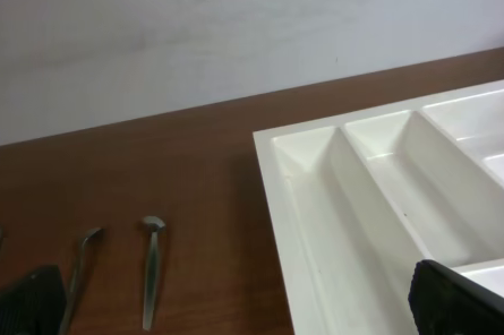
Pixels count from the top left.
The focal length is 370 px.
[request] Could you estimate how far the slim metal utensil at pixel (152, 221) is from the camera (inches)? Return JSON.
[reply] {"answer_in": 15.4}
